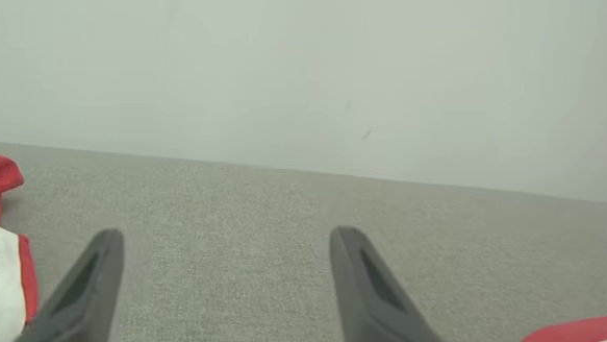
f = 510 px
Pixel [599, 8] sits 27.7 inches from the camera.
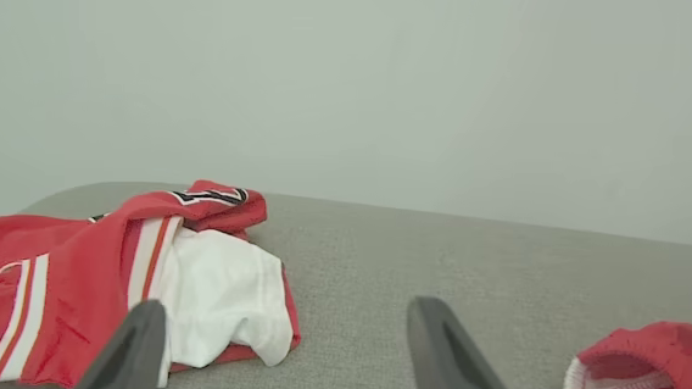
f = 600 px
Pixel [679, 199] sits 28.3 inches from the camera.
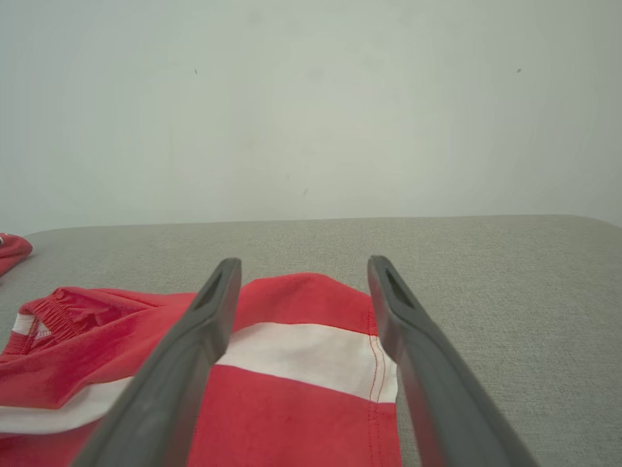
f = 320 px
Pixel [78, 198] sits 30.0 inches from the camera.
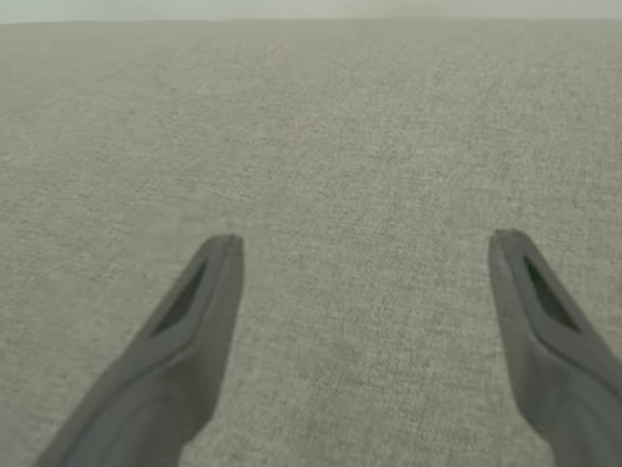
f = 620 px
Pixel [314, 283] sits 7.0 inches from the camera.
